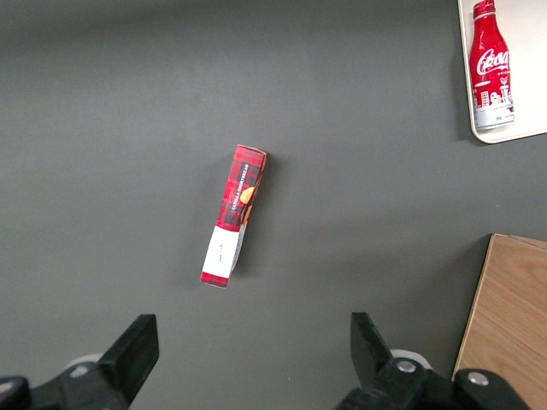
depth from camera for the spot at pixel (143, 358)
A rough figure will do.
Roughly 13 cm from the viewpoint.
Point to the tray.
(513, 135)
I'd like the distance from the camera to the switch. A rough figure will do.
There isn't a switch in this view.
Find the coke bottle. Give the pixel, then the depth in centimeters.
(491, 73), 49 cm
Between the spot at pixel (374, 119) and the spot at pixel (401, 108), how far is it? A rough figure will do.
Roughly 4 cm in a straight line.
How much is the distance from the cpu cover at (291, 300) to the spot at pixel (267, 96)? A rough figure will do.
No cpu cover in view, so I can't say.
